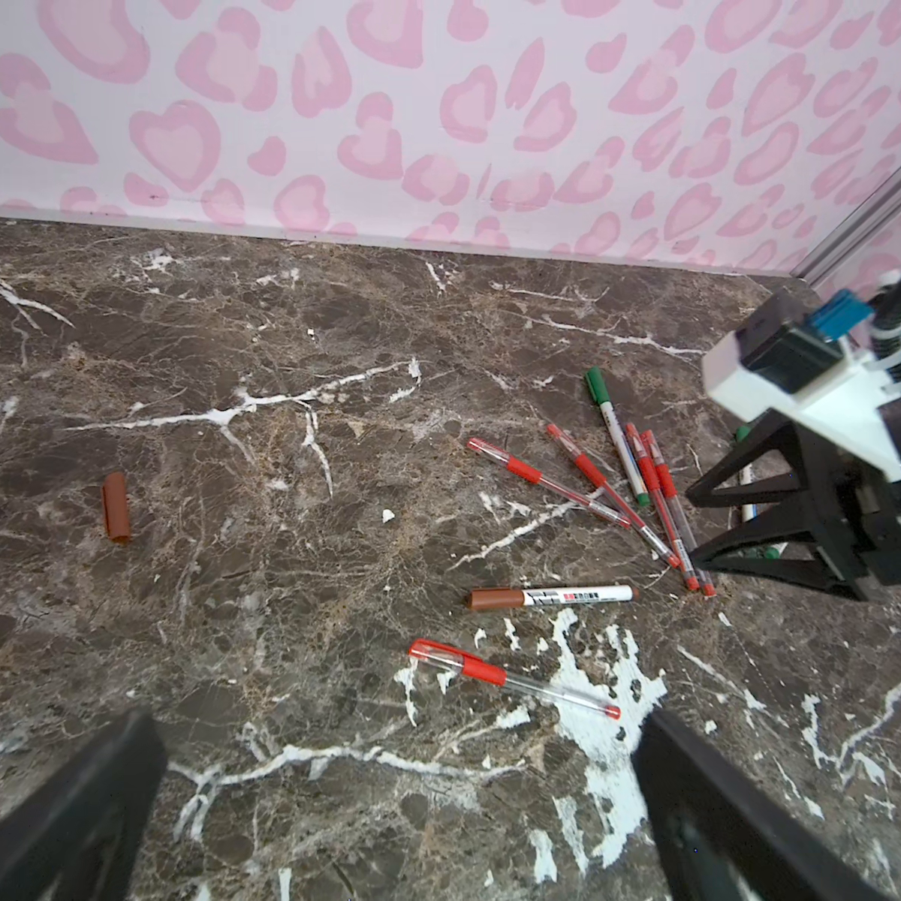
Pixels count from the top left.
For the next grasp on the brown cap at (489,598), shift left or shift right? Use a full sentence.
To bring the tool in line with the brown cap at (489,598), nudge it right.
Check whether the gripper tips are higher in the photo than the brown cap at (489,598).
No.
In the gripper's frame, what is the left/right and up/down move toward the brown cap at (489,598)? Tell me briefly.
It's 71 mm to the right and 159 mm down.
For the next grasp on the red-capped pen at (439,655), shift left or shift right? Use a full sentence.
To bring the tool in line with the red-capped pen at (439,655), nudge it right.
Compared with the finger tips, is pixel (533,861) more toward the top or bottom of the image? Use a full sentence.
Pixel (533,861) is closer to the bottom edge than the finger tips.
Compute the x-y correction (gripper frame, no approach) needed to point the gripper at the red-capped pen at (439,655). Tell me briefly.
Shift 33 mm to the right and 168 mm down.
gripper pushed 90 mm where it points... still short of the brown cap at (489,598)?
Yes.
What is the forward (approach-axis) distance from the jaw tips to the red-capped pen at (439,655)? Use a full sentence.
The red-capped pen at (439,655) lies ahead of the gripper tips, along the gripper axis, by 173 mm.
